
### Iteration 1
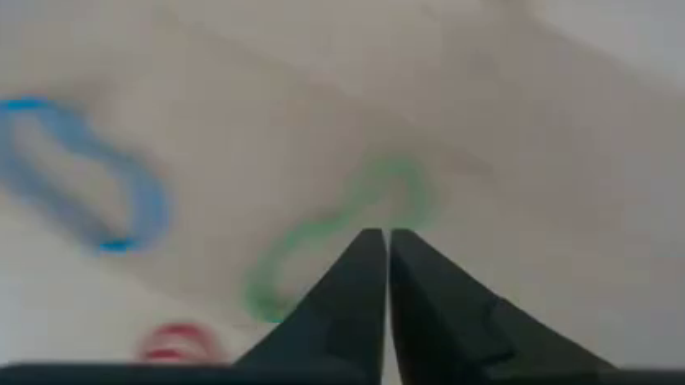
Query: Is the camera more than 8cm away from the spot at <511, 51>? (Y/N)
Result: Y
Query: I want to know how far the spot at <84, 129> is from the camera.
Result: 18.6cm
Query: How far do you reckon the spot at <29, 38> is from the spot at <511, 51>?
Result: 16.3cm
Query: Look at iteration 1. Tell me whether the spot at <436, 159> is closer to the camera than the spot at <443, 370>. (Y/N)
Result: N

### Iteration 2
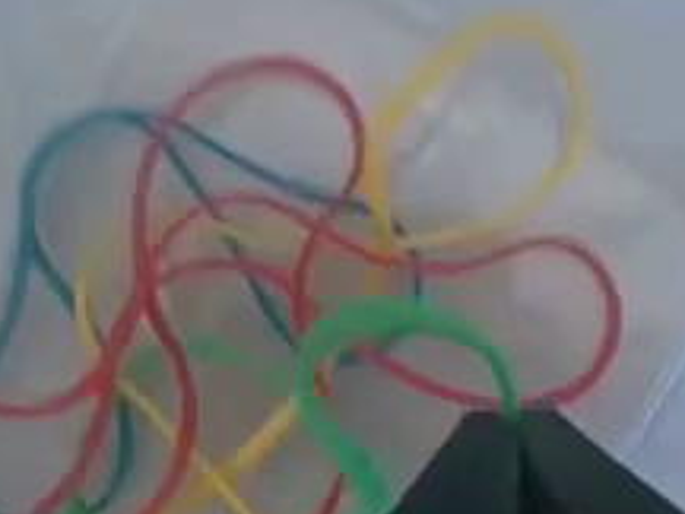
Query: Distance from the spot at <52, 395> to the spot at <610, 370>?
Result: 10.2cm
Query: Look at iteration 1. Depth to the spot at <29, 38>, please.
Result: 17.9cm

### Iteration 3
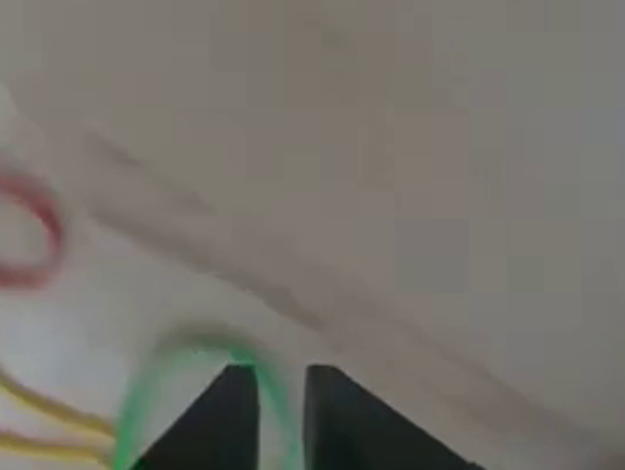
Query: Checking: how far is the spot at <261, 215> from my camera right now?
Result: 16.8cm
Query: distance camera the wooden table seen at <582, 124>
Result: 15.8cm
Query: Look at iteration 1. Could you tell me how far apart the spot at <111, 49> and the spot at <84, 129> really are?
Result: 3.0cm

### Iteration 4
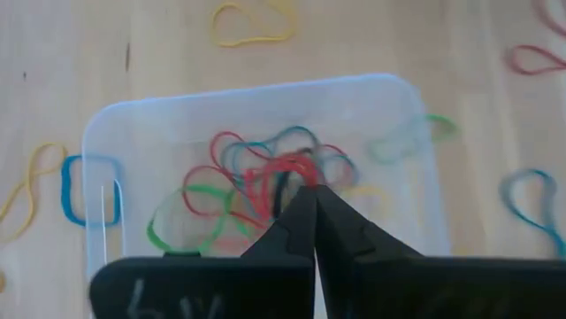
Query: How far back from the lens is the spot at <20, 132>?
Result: 23.9cm
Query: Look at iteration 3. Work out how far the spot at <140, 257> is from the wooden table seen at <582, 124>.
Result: 9.8cm
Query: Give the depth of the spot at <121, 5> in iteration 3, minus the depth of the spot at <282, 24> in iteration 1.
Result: -2.3cm
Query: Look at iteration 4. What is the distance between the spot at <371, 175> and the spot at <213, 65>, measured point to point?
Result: 16.7cm
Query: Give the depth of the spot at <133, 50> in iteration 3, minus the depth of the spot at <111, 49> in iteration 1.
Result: -2.7cm
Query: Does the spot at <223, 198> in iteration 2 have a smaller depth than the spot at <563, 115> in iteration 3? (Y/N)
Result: N
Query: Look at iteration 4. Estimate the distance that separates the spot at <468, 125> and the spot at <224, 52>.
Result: 22.4cm
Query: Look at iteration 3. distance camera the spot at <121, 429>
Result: 20.1cm
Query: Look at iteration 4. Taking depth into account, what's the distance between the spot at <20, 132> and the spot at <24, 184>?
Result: 4.4cm
